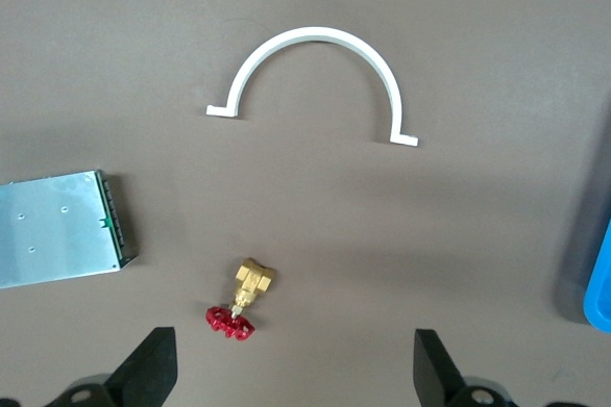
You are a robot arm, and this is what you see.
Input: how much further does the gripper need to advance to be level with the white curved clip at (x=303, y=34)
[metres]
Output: 0.210 metres.
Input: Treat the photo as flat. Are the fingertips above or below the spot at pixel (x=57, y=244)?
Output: Below.
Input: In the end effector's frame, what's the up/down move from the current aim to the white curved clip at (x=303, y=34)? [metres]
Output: 0.189 metres up.
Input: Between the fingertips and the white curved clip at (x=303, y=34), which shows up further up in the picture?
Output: The white curved clip at (x=303, y=34).
